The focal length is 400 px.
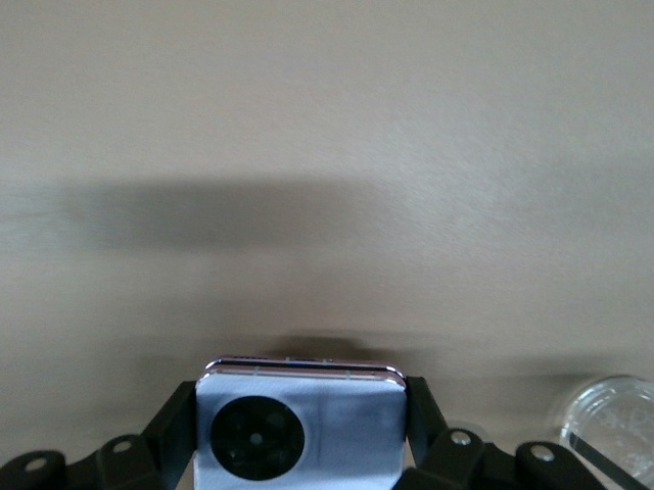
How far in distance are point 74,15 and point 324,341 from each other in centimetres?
17.1

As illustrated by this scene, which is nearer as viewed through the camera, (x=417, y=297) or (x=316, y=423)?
(x=316, y=423)

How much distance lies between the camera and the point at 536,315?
17.4 cm

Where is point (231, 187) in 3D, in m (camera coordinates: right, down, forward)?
(-0.041, -0.025, 0.167)

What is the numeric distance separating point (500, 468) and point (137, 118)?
17.8 cm

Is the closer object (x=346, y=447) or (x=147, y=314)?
(x=346, y=447)

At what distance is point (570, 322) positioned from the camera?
6.87 inches

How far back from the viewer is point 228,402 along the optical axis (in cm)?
13.3

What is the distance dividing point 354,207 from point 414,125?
1.69 inches

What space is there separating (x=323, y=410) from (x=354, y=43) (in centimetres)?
14.3

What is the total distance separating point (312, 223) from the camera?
169 mm

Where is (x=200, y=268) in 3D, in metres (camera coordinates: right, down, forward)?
(-0.055, 0.010, 0.170)

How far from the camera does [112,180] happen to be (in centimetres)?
16.6

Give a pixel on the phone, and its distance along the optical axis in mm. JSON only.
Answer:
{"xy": [338, 419], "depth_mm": 135}

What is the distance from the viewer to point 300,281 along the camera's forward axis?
0.171 metres

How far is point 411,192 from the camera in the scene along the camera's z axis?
0.552ft

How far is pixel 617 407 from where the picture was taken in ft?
0.585
